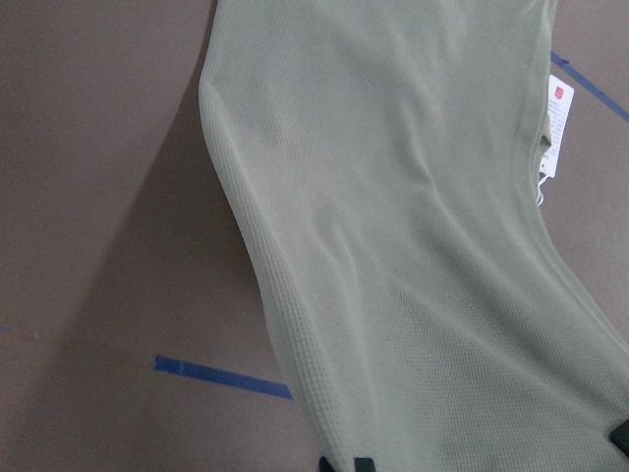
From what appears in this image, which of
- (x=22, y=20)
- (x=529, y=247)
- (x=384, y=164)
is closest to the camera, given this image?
(x=22, y=20)

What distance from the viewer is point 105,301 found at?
29.4 cm

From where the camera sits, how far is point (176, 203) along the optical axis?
31.1 cm

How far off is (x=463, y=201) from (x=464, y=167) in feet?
0.136

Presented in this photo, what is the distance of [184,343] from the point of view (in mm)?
315

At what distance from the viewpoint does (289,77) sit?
1.130 feet

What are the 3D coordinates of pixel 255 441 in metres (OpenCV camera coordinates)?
(-0.044, 0.150, 0.338)

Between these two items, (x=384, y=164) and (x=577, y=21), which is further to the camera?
(x=577, y=21)

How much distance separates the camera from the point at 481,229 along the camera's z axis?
1.296ft

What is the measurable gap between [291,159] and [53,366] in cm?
20.9

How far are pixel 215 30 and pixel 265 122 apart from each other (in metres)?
0.070

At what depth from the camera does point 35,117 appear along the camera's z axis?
0.905 feet

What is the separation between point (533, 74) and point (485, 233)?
183 millimetres

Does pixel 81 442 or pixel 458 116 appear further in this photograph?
pixel 458 116

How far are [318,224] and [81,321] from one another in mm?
167

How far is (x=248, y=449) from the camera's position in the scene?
1.102ft

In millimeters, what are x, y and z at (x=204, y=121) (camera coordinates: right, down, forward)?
(-75, -80, 313)

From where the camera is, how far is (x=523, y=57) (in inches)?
17.68

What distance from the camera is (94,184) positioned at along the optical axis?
0.952ft

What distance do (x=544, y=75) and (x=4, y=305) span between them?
503mm

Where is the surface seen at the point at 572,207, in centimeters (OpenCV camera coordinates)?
(27.7, -3.3, 49.2)

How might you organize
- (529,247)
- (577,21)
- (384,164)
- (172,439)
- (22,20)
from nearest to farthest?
(22,20), (172,439), (384,164), (529,247), (577,21)
